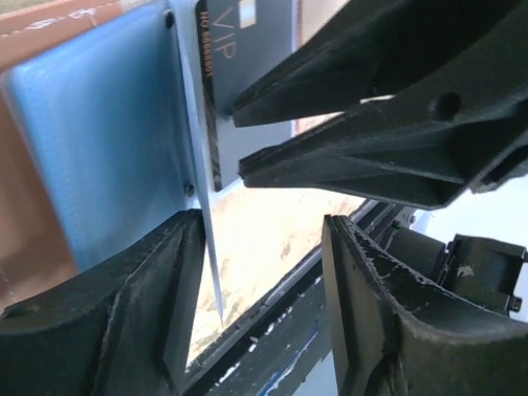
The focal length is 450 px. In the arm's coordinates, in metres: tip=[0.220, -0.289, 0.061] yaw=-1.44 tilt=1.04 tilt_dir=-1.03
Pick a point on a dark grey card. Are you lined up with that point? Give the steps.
Dark grey card: pixel (244, 16)
Spot straight below the gripper: (176, 185)
Offset right in the picture ≈ 0.045 m
Offset up in the picture ≈ 0.053 m
Picture right, in the arm's axes = (cos(yaw), sin(yaw)) = (cos(-1.44), sin(-1.44)) = (0.130, -0.991)
Picture up, in the arm's axes = (-sin(yaw), cos(yaw)) = (0.991, 0.130)
Move = offset right * picture right + offset up * picture up = 0.045 * (0.130, -0.991) + 0.053 * (0.991, 0.130) = (0.058, -0.038) m
Target = tip + move = (0.220, -0.289) + (0.058, -0.038) = (0.278, -0.327) m
Distance to move = sqrt(0.058^2 + (-0.038)^2) = 0.069 m
Lined up (within 0.02 m)? 0.069 >= 0.02, so no
